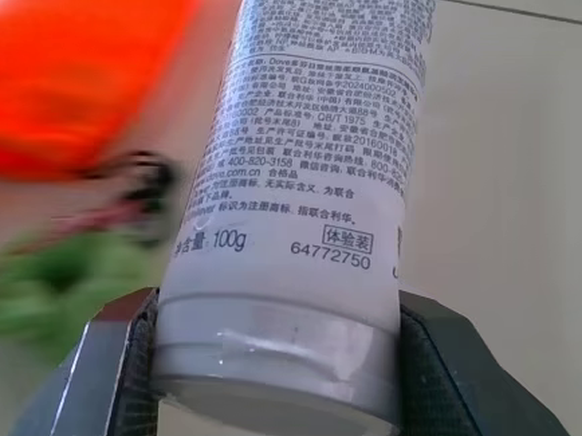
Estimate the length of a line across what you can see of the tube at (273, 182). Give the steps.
Real size ≈ 3.6 cm
Opposite edges: (195, 176), (404, 193)
Size in the image = sqrt((404 - 195)^2 + (193 - 176)^2) = 210 px
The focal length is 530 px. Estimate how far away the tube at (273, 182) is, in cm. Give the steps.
Depth = focal length * real size / size in the image = 530 * 3.6 / 210 = 9.1 cm
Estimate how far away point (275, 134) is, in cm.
8.9
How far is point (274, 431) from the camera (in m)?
0.094
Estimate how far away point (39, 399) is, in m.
0.064
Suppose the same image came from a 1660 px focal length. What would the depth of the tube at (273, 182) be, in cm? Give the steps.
Depth = focal length * real size / size in the image = 1660 * 3.6 / 210 = 28.5 cm
